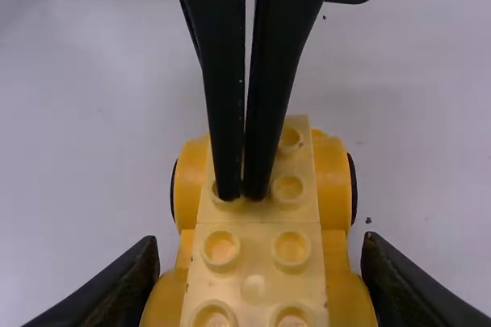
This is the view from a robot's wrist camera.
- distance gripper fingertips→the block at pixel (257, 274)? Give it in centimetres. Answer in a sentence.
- The straight-line distance between the gripper tips and the block at pixel (257, 274) is 2.5 centimeters.
